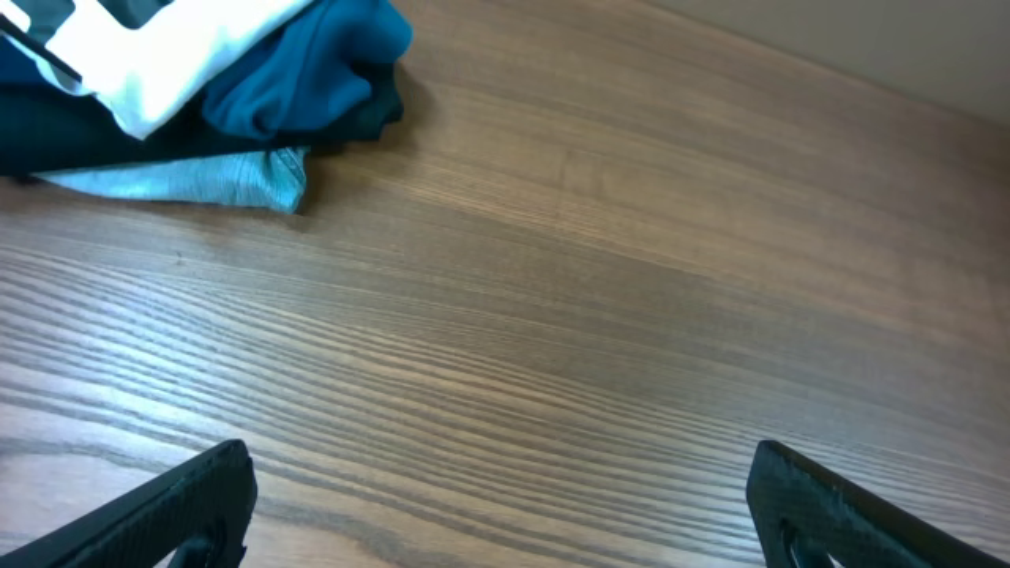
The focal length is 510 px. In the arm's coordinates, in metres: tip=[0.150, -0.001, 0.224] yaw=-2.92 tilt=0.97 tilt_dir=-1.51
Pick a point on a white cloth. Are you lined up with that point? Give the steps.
White cloth: pixel (145, 65)
Going straight down, the gripper lands at: (406, 529)
Offset right in the picture ≈ -0.173 m
Offset up in the picture ≈ 0.220 m
Picture right, in the arm's axes = (cos(yaw), sin(yaw)) = (cos(-2.92), sin(-2.92)) = (-0.976, -0.220)
Picture up, in the arm's axes = (-sin(yaw), cos(yaw)) = (0.220, -0.976)
Move = offset right × picture right + offset up × picture up = -0.173 × (-0.976, -0.220) + 0.220 × (0.220, -0.976) = (0.217, -0.177) m
New position = tip + move = (0.150, -0.001) + (0.217, -0.177) = (0.367, -0.178) m
Length of the move = √(0.217² + (-0.177)²) = 0.280 m
Lined up (within 0.02 m)? 0.280 ≥ 0.02, so no
